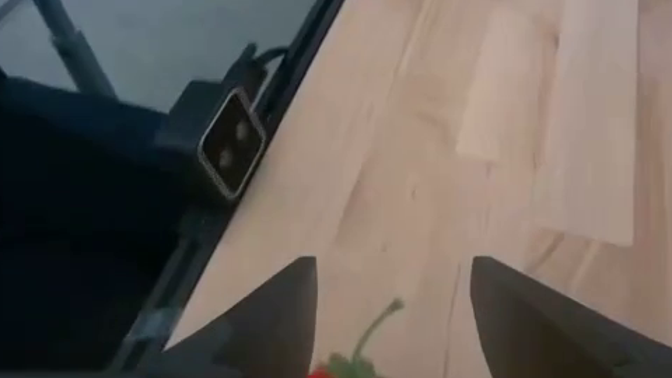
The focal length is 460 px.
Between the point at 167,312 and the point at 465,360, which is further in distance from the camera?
the point at 167,312

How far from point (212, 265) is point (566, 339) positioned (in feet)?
0.622

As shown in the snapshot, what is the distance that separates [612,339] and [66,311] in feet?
0.804

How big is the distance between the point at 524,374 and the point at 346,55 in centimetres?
25.3

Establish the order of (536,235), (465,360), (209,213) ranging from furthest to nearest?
(209,213), (536,235), (465,360)

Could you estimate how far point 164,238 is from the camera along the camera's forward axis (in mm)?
242

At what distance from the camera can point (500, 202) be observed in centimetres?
22.5

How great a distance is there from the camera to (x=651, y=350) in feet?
0.198

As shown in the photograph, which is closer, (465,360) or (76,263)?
(465,360)

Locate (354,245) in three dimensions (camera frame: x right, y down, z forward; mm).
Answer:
(10, 28, 224)

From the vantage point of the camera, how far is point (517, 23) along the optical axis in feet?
0.970

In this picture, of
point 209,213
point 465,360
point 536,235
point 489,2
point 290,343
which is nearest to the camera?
point 290,343

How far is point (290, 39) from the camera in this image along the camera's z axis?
31.5 centimetres

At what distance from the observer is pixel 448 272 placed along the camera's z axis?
209 millimetres

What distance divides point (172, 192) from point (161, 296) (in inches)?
2.20

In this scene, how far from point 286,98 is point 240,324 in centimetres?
22.5

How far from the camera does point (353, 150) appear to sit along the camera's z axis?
25.5 centimetres

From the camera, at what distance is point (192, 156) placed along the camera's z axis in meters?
0.202

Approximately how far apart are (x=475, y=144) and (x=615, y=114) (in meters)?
0.081

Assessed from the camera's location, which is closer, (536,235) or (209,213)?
(536,235)

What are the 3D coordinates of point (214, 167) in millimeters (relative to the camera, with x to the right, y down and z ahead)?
(-56, -10, 214)

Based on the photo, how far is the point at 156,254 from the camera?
23.8 centimetres

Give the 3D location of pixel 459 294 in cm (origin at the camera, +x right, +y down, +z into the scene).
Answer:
(5.6, 4.8, 20.3)
